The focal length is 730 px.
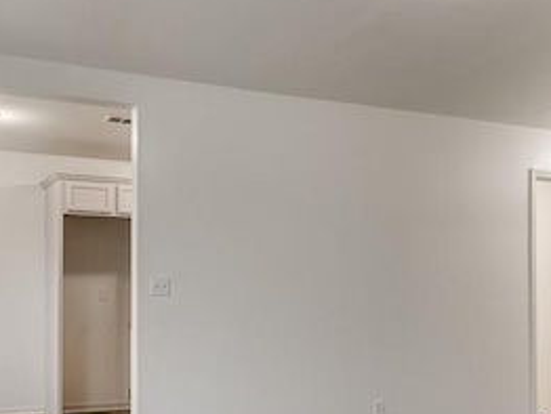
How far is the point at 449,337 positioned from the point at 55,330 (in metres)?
3.38

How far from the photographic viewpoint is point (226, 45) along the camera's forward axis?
4098mm

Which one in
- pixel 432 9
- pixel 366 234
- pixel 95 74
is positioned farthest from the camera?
pixel 366 234

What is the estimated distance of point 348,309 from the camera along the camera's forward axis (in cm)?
516

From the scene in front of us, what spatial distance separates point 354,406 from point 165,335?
1.52 metres

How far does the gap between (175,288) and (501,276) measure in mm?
2727

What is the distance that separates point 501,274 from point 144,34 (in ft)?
11.3

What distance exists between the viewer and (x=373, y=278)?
5.29 metres

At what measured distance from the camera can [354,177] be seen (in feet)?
17.5

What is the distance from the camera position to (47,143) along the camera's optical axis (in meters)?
6.53

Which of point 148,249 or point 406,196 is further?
point 406,196

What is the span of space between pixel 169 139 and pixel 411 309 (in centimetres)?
219

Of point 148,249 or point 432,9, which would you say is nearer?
point 432,9

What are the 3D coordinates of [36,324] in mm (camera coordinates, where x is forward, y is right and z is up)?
(6817, -2307, -1141)

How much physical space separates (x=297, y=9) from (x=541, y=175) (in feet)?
11.0

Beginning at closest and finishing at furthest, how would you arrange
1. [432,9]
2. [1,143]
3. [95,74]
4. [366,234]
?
1. [432,9]
2. [95,74]
3. [366,234]
4. [1,143]

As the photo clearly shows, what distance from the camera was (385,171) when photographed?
5.46m

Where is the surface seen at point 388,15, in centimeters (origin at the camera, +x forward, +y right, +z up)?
(373, 55, 93)

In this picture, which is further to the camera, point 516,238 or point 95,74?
point 516,238

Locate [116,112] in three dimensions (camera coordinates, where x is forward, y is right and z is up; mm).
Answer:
(5195, -1137, 662)

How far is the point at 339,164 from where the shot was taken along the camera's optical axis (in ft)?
17.3

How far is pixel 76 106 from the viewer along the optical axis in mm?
5135

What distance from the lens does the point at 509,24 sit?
12.7 feet
